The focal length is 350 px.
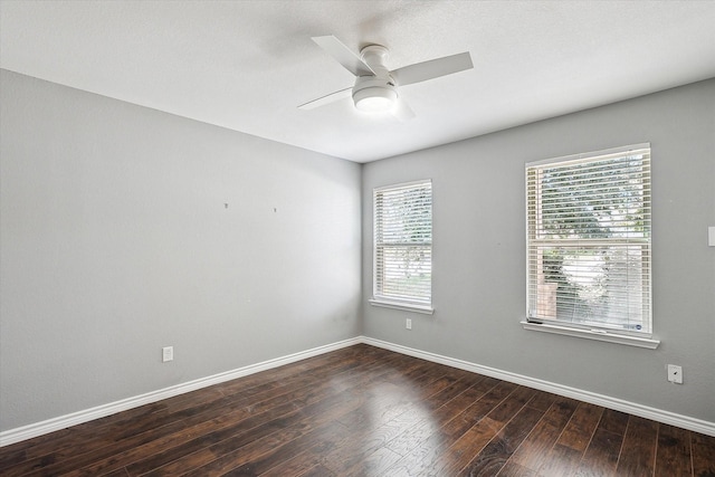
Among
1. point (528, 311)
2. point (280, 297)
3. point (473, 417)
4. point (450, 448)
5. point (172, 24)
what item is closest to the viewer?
point (172, 24)

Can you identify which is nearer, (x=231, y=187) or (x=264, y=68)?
(x=264, y=68)

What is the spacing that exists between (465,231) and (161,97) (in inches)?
122

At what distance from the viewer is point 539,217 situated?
3.29 meters

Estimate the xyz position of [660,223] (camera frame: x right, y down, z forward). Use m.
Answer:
(2.28, -0.11, 2.64)

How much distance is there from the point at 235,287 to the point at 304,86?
6.75 feet

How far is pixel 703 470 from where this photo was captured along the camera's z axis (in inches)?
80.1

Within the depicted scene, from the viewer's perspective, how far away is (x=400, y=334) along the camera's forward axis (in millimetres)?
4371

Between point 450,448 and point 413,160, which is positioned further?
point 413,160

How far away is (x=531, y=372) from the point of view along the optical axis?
3.27m

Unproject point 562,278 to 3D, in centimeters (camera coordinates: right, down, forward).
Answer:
(183, 36, 313)

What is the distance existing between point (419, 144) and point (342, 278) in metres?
1.92

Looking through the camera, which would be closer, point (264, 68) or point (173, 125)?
point (264, 68)

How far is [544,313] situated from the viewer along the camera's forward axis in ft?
10.6

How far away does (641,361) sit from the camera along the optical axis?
2.69 metres

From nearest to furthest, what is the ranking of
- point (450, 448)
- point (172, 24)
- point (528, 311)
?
point (172, 24), point (450, 448), point (528, 311)

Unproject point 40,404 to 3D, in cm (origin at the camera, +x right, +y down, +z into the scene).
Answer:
(-223, 117, 247)

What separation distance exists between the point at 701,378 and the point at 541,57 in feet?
8.12

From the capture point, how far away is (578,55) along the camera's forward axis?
2.16 metres

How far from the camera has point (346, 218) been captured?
4668 mm

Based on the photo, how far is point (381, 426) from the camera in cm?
257

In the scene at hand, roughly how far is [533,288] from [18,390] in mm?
4113

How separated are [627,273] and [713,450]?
3.99ft
